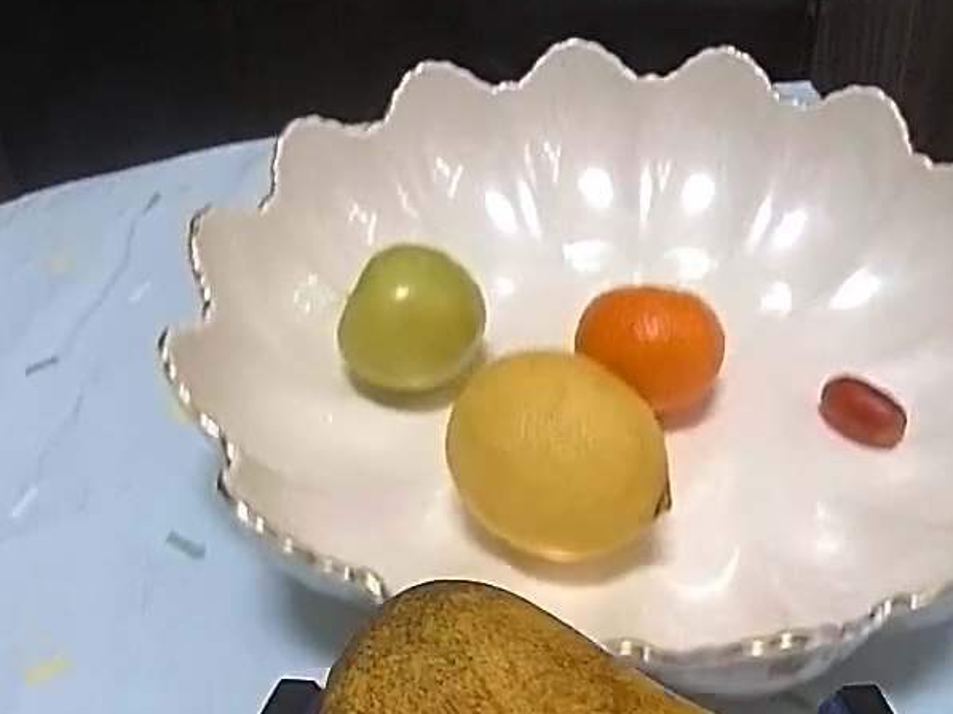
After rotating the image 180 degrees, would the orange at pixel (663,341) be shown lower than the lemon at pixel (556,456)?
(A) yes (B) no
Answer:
(A) yes
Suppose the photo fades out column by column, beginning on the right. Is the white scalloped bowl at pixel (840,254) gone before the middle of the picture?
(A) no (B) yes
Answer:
(B) yes
